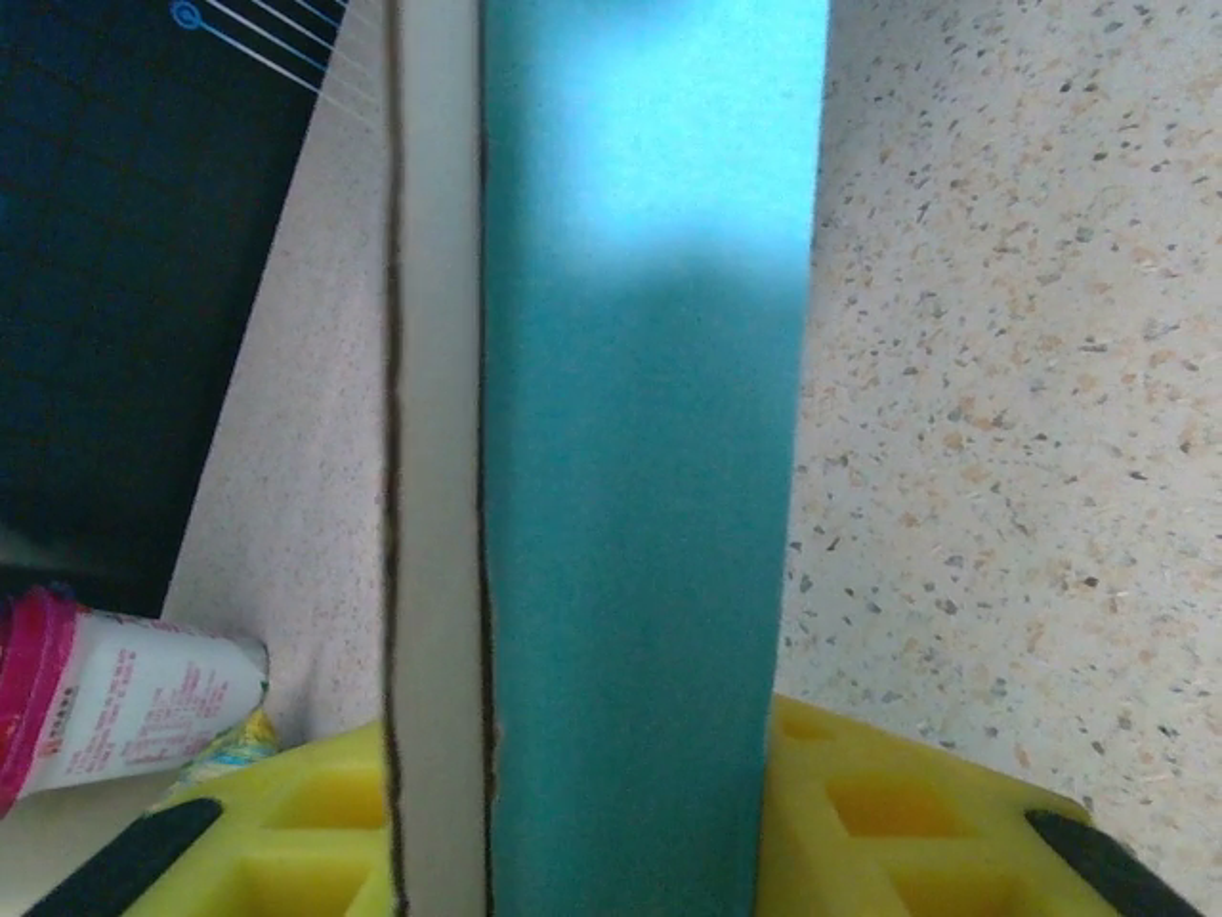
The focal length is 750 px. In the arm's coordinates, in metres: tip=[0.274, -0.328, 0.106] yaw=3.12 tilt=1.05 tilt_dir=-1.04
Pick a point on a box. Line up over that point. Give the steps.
Box: at (640, 478)
Where the gripper would land: (917, 734)
Offset right in the image ~ 0.034 m (measured parallel to the ground, though from here the point appears left of the landing spot)
Offset up in the image ~ 0.017 m
Image right, in the arm's axes = (cos(yaw), sin(yaw)) = (cos(3.12), sin(3.12)) = (-1.000, 0.022)
Image up, in the arm's axes = (-sin(yaw), cos(yaw)) = (-0.022, -1.000)
Move = offset right * image right + offset up * image up = 0.034 * (-1.000, 0.022) + 0.017 * (-0.022, -1.000) = (-0.034, -0.016) m
Target = tip + move = (0.274, -0.328) + (-0.034, -0.016) = (0.240, -0.344) m
Distance to move = sqrt((-0.034)**2 + (-0.016)**2) = 0.038 m
Lined up to begin with (within 0.02 m)? 0.038 >= 0.02, so no
